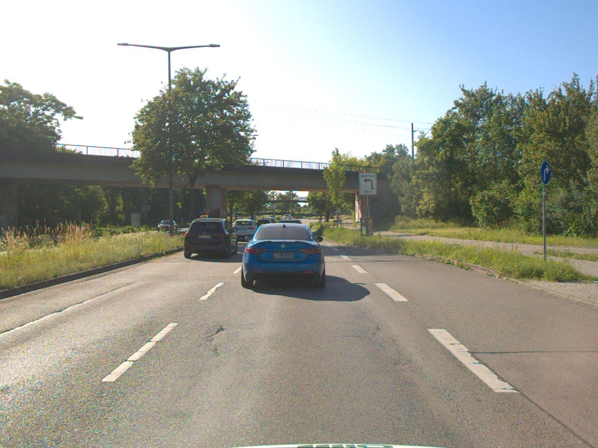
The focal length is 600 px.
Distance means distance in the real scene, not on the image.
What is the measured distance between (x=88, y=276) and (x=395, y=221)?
4685cm

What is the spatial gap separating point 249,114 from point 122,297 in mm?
30552

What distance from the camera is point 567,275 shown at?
14.4 metres

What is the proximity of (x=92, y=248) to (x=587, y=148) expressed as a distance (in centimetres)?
2020

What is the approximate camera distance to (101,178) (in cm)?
4885

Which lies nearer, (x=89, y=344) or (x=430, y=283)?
(x=89, y=344)

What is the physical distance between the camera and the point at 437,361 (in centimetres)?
663

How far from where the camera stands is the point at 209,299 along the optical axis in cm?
1155

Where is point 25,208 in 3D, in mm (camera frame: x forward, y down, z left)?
(59298, -1485, 26598)

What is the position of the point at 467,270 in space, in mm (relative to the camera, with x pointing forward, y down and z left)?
(17955, 1327, -5046)

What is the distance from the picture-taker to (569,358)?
6.76 m

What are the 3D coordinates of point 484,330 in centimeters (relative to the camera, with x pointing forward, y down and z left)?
(833, 142, -258)

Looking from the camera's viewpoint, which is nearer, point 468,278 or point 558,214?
point 468,278

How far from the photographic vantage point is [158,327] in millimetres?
8646

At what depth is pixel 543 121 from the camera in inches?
1159

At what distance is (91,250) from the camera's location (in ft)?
66.0

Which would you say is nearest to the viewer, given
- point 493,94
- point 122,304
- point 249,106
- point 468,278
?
point 122,304

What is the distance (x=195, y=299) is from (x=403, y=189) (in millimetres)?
53188

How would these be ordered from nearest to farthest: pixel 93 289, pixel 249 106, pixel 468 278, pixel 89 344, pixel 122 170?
pixel 89 344 → pixel 93 289 → pixel 468 278 → pixel 249 106 → pixel 122 170

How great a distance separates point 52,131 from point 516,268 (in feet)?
210

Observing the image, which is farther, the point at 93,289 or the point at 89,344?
the point at 93,289

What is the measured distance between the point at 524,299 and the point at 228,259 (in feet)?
44.8

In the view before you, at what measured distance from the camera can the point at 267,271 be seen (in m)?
12.3
